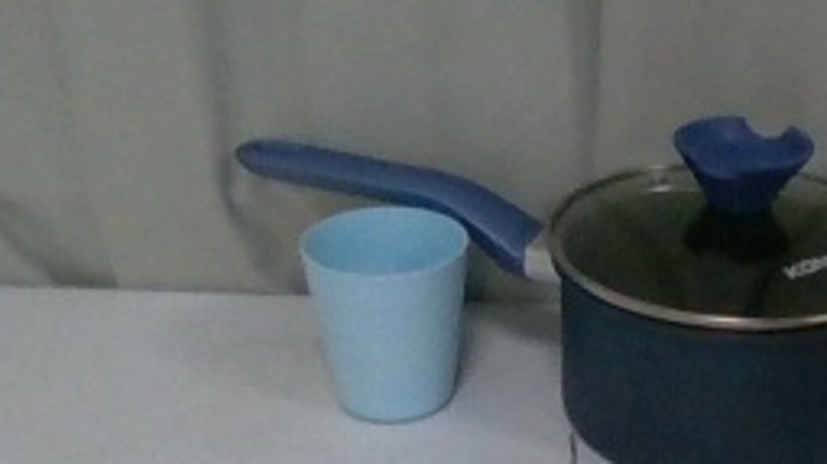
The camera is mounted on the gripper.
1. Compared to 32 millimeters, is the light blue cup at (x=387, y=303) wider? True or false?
True
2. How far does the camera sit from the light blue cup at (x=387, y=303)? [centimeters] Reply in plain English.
From the viewpoint of this photo, the light blue cup at (x=387, y=303) is 57.8 centimeters away.
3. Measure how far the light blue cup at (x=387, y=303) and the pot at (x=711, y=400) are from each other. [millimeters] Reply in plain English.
The distance of the light blue cup at (x=387, y=303) from the pot at (x=711, y=400) is about 152 millimeters.
